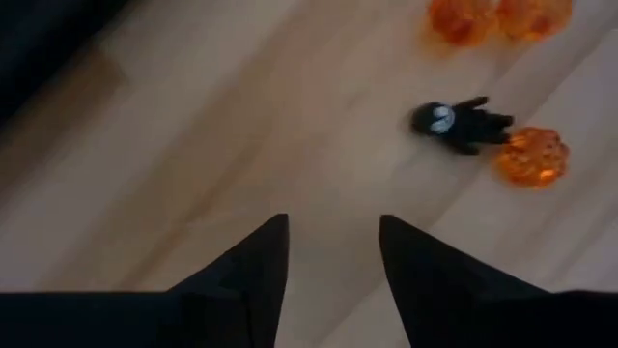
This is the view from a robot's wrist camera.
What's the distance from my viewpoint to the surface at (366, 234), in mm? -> 120 millimetres
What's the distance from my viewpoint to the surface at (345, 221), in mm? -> 119 millimetres
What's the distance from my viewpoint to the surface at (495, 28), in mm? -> 113 millimetres
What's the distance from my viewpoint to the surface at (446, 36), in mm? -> 109 millimetres
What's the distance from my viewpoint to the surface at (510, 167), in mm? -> 117 millimetres
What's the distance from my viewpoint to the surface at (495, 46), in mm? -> 121 millimetres
